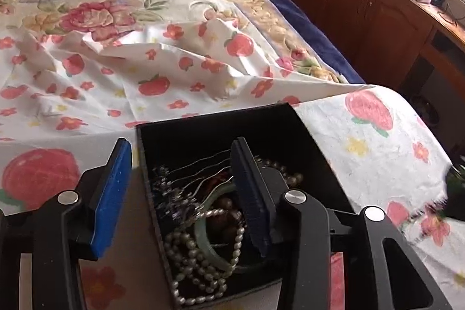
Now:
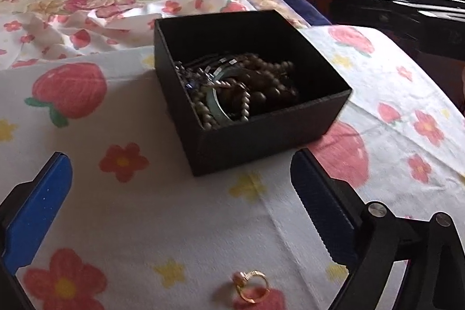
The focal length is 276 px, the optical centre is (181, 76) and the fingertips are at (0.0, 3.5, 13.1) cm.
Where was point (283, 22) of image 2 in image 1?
[288, 114]
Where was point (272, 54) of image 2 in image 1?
[278, 151]
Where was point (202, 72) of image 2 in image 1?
[190, 198]
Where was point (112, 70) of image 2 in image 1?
[88, 164]
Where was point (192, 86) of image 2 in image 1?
[177, 215]
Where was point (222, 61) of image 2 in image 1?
[217, 174]
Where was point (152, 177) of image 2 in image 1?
[129, 308]
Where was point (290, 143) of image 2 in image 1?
[282, 278]
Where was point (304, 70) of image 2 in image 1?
[311, 180]
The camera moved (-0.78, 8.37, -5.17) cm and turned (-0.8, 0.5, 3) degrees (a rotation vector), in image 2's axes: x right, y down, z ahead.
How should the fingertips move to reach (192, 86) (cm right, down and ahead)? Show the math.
In image 1: (177, 215)
Lens distortion: too large to triangulate
Estimated depth ≈ 22.3 cm
Right of the camera = (x - centre x) × depth / focal length = (192 - 181) × 22.3 / 276 = 0.9 cm
Down from the camera = (y - centre y) × depth / focal length = (86 - 76) × 22.3 / 276 = 0.8 cm
From the fingertips = (right, down, depth) - fingertips = (0.9, 0.8, 22.3) - (0.0, 3.5, 13.1) = (0.9, -2.7, 9.2) cm
Would the fingertips close on that exact spot? no
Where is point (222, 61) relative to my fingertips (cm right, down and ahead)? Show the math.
In image 1: (217, 174)
Lens distortion: small
With the camera's turn undone = (217, 174) rotated by (0.8, -0.5, -3) degrees = (219, 168)
Parallax in y = 168 - 61 = 107 px
Pixels from centre = 168 - 76 = 92 px
Depth = (focal length × move down - pixels from centre × move ahead) / parallax = (276 × 8.37 - 92 × (-5.17)) / 107 = (2310.12 - (-475.64)) / 107 = 2785.76 / 107 = 26.0 cm
Right of the camera = (x - centre x) × depth / focal length = (222 - 181) × 26.0 / 276 = 3.9 cm
Down from the camera = (y - centre y) × depth / focal length = (61 - 76) × 26.0 / 276 = -1.4 cm
From the fingertips = (right, down, depth) - fingertips = (3.9, -1.4, 26.0) - (0.0, 3.5, 13.1) = (3.9, -4.9, 12.9) cm
Would the fingertips close on that exact spot? no
